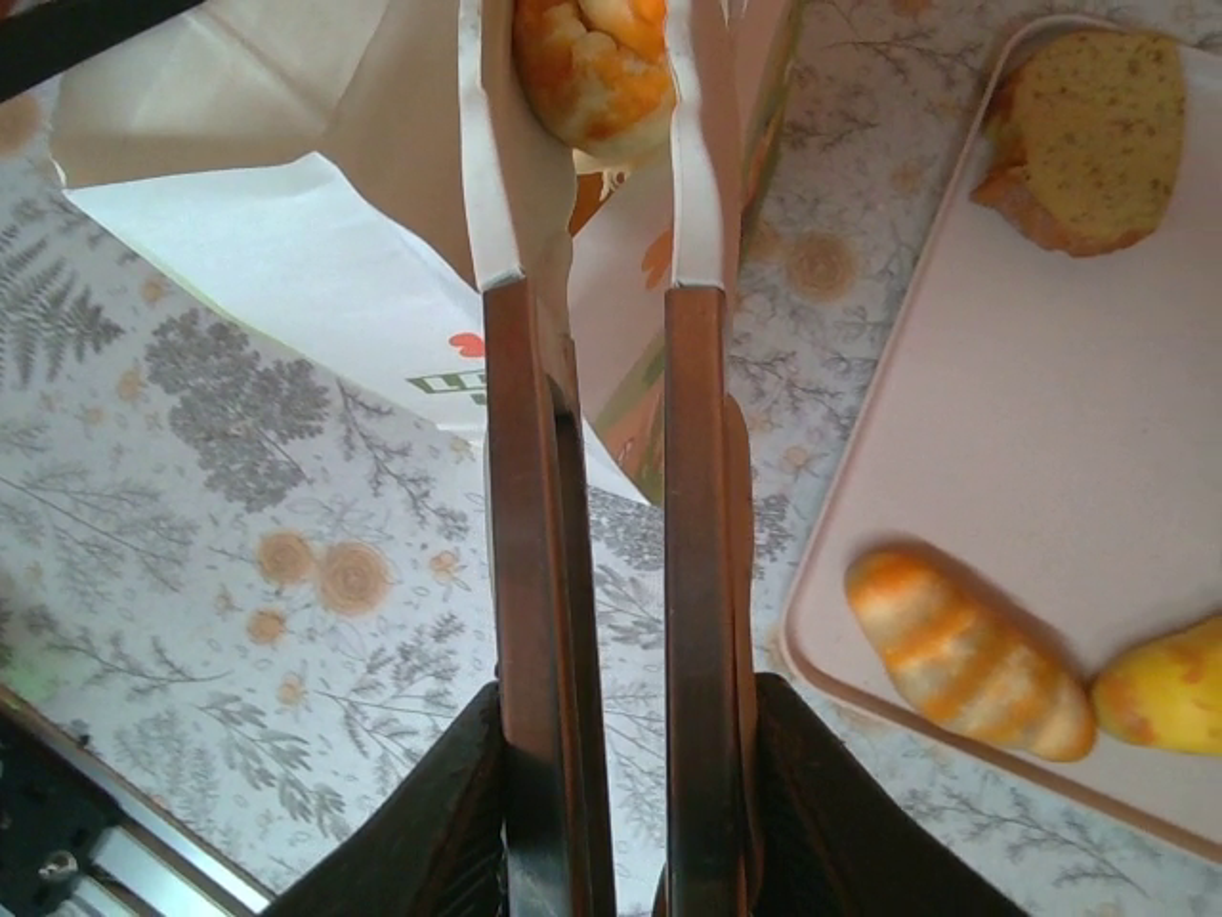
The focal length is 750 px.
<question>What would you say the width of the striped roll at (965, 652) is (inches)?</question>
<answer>Roughly 2.4 in</answer>
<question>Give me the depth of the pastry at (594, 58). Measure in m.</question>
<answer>Roughly 0.107 m</answer>
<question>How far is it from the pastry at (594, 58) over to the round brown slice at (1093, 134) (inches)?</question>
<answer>Roughly 14.7 in</answer>
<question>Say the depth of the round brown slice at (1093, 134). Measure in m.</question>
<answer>Roughly 0.368 m</answer>
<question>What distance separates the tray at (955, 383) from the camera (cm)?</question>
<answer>Roughly 38.4 cm</answer>
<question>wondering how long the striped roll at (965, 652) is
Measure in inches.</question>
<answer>Roughly 5.2 in</answer>
